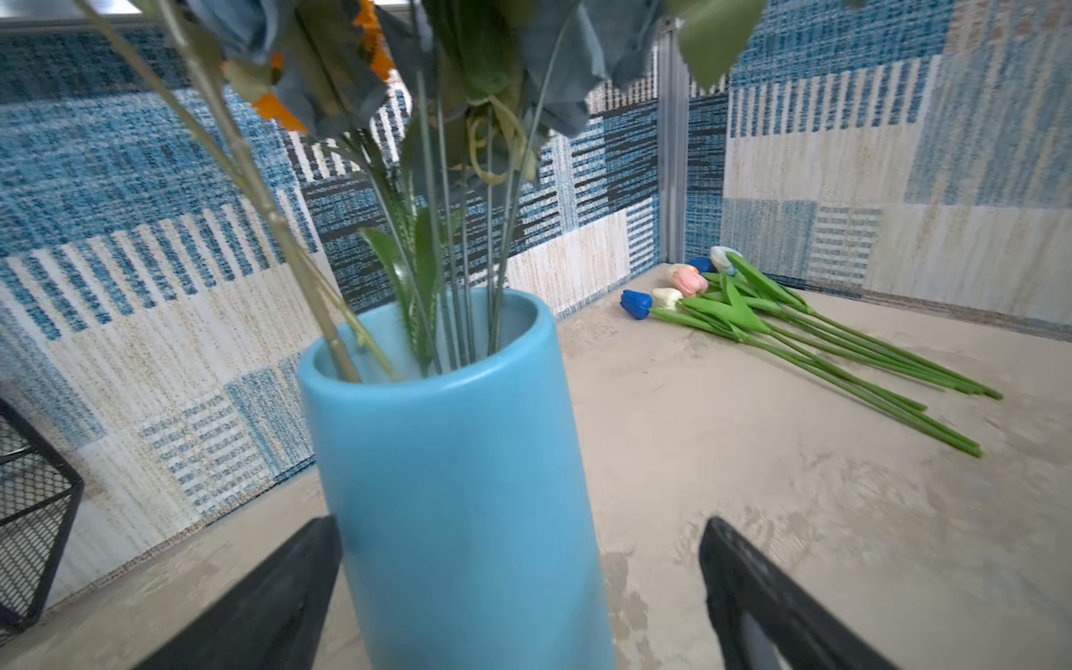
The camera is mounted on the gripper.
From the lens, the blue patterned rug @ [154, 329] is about 326 millimeters away.
